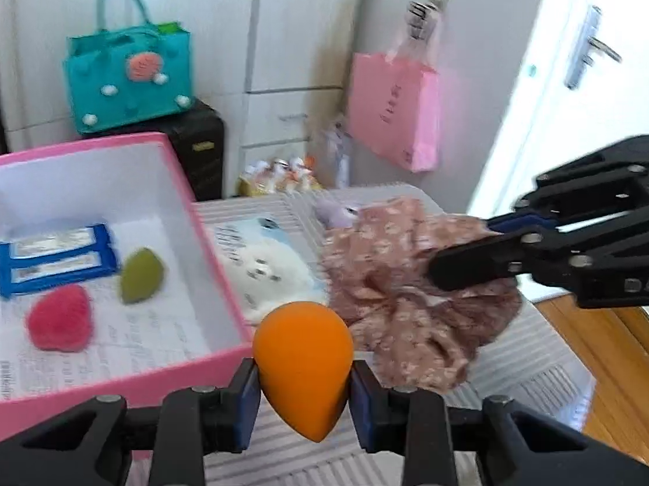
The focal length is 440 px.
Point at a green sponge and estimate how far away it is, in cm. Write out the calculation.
Location: (141, 276)
Edge pixels: (127, 257), (152, 297)
Span in the image = sqrt((152 - 127)^2 + (297 - 257)^2) = 47 px
True span ≈ 4.3 cm
Distance from the camera = focal length * true span / span in the image = 440 * 4.3 / 47 = 40.3 cm
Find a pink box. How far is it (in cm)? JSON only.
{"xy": [162, 378], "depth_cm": 22.1}
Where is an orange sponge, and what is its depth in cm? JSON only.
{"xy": [302, 369], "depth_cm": 14.0}
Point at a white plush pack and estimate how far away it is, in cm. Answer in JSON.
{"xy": [263, 268], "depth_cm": 42.5}
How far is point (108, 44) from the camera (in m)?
0.793
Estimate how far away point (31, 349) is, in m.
0.322
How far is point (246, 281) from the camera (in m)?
0.409
